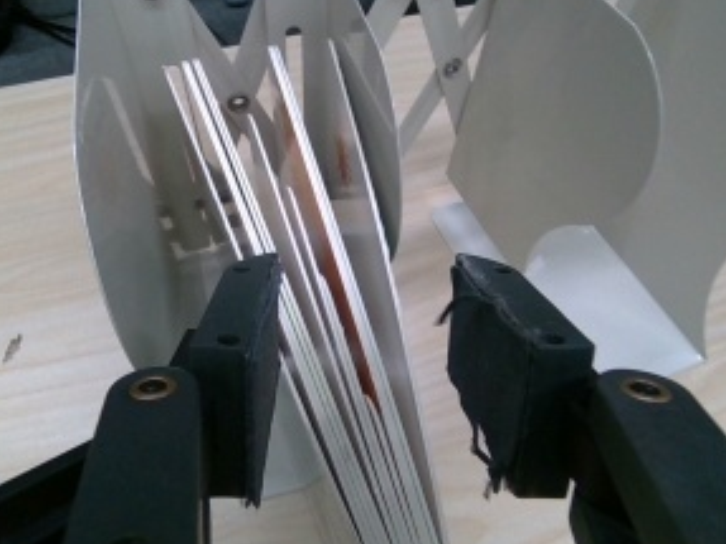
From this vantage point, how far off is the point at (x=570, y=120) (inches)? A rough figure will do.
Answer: 8 inches
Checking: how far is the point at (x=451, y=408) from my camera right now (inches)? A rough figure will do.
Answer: 10 inches
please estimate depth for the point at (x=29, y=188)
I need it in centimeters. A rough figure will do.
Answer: 32 centimeters
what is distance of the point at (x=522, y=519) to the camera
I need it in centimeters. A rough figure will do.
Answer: 24 centimeters
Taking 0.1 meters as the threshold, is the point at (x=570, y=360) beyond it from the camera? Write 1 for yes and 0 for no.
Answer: 0
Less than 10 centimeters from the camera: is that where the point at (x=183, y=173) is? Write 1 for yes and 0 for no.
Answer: 0
